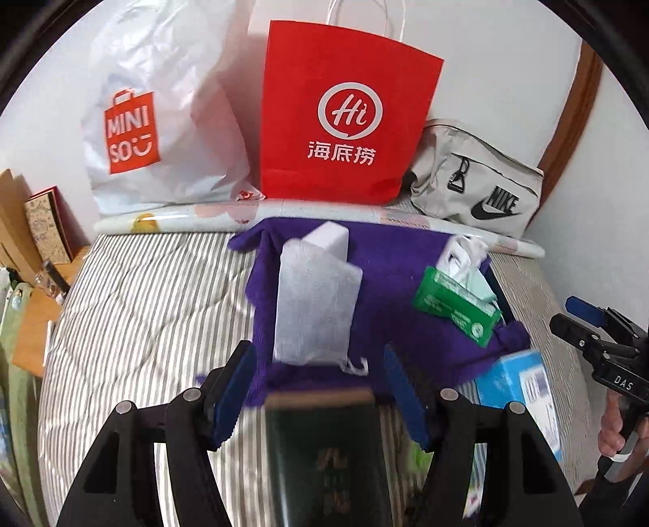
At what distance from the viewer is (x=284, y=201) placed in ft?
1.04

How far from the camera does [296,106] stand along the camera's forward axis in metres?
0.26

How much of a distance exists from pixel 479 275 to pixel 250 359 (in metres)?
0.34

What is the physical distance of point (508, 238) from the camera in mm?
389

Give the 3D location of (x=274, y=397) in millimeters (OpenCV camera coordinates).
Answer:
(-30, 77, 152)

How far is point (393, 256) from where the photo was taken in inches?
12.84

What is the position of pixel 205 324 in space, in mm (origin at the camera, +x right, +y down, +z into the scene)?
(-118, 44, 236)

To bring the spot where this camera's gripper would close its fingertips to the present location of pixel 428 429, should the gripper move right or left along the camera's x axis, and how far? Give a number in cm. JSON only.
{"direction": "right", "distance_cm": 3.3}

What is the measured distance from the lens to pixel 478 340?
0.886 ft

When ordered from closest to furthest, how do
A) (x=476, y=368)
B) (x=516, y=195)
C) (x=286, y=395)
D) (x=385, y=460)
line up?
(x=286, y=395) → (x=385, y=460) → (x=476, y=368) → (x=516, y=195)

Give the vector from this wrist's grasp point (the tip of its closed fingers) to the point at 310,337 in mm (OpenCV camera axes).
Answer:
(-8, 16, 90)

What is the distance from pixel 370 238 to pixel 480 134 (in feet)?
0.94

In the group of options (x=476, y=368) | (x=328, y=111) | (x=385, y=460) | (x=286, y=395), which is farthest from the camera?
(x=328, y=111)

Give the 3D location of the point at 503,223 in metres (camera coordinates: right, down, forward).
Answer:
(0.354, -0.112, 0.379)

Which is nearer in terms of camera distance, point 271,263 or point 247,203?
point 271,263

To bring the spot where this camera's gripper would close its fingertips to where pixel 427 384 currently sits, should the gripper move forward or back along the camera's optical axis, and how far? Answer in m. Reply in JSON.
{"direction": "back", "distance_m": 0.054}

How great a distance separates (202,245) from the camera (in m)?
0.30

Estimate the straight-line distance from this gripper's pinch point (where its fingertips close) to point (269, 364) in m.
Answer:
0.08

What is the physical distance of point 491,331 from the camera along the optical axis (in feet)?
0.89

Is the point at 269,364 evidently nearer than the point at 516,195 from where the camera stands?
Yes

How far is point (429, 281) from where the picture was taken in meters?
0.28

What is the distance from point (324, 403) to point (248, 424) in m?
0.09

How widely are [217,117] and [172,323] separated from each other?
0.801 feet

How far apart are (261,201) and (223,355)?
19.7 centimetres

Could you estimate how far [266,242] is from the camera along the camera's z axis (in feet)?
0.88

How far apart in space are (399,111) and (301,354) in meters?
0.32

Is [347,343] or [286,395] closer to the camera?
[286,395]
